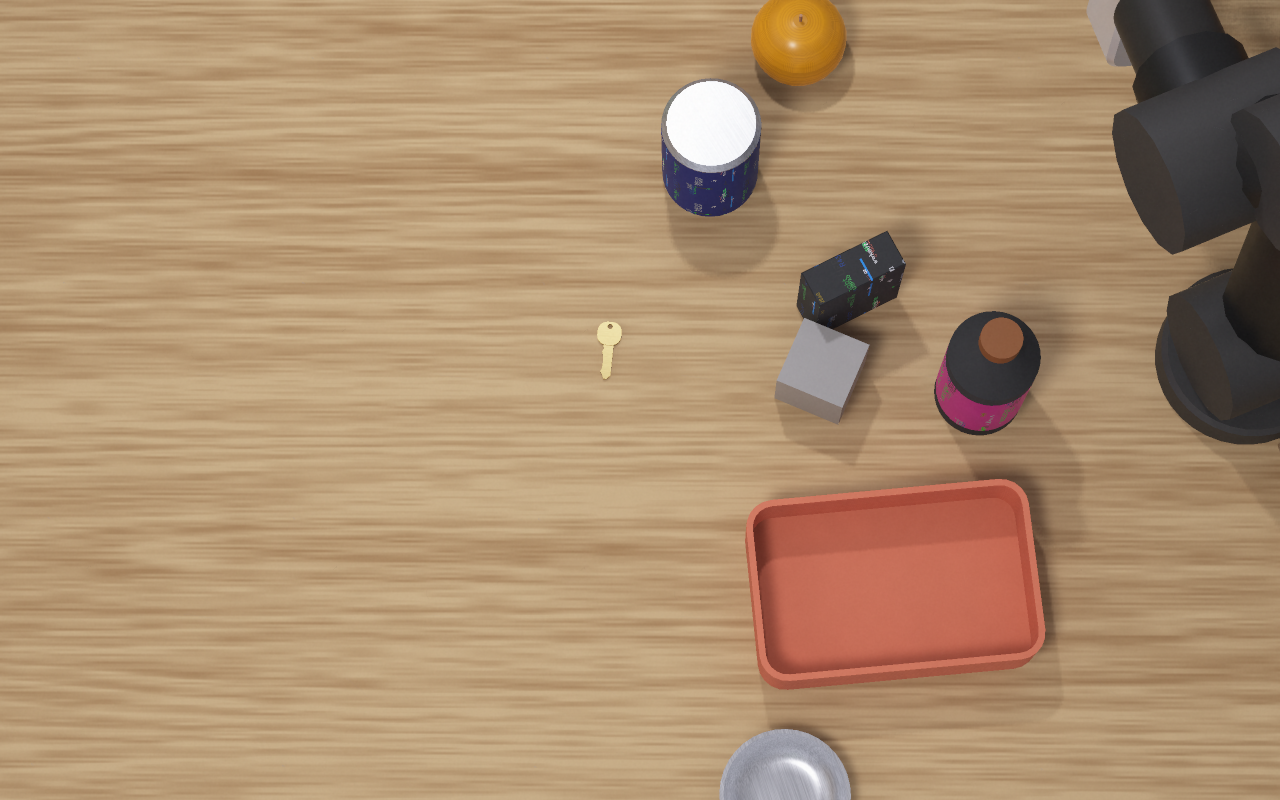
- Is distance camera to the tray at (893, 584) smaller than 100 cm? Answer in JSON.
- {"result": false}
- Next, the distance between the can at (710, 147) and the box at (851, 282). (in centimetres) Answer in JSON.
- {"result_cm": 14}
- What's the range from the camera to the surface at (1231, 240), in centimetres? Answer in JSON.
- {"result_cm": 197}
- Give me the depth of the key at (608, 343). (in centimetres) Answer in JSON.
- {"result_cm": 196}
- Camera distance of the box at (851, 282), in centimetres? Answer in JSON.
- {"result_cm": 188}
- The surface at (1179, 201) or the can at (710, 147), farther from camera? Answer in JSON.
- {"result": "can at (710, 147)"}
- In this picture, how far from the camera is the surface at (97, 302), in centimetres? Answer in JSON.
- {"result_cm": 198}
